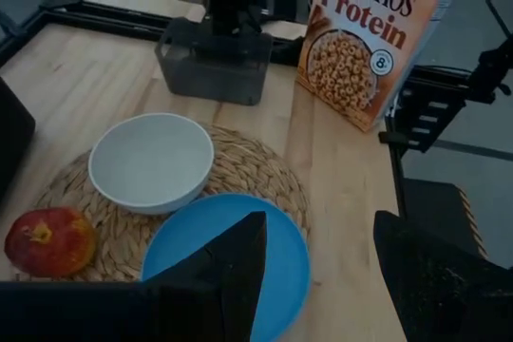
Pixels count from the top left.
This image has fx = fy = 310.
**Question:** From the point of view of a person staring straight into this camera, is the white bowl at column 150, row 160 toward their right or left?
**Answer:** Right.

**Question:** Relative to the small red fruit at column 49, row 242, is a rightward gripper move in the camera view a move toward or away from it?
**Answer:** Away from.

